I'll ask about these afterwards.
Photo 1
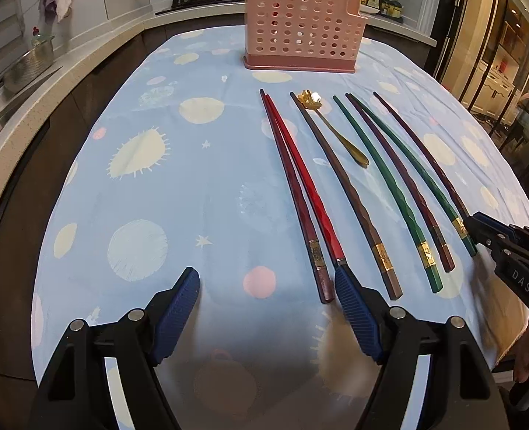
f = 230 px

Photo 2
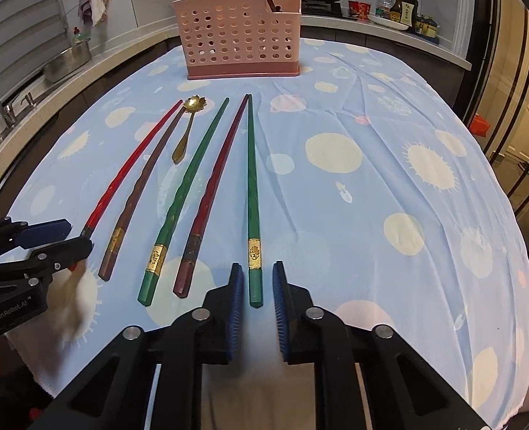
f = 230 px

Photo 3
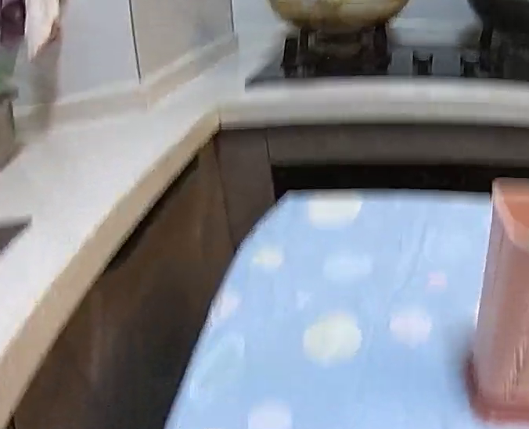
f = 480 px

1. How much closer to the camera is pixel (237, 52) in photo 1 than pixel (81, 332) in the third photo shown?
130 millimetres
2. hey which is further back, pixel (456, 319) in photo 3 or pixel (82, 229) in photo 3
pixel (82, 229) in photo 3
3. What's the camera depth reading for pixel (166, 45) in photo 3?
around 930 millimetres
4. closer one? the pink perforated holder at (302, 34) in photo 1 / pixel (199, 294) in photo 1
pixel (199, 294) in photo 1
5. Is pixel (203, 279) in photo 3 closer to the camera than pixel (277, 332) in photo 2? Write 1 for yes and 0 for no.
0
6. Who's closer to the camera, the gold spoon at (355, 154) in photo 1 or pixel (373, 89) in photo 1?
the gold spoon at (355, 154) in photo 1
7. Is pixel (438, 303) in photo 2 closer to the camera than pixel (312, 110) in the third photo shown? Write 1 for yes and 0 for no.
1
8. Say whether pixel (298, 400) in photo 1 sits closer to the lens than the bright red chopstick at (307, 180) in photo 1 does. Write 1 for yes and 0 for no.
1
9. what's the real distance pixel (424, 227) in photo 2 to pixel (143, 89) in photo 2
around 439 millimetres
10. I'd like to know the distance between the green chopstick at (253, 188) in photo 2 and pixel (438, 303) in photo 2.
around 153 millimetres
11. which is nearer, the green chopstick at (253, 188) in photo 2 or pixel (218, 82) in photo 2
the green chopstick at (253, 188) in photo 2
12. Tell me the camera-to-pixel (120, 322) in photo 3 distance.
around 531 millimetres
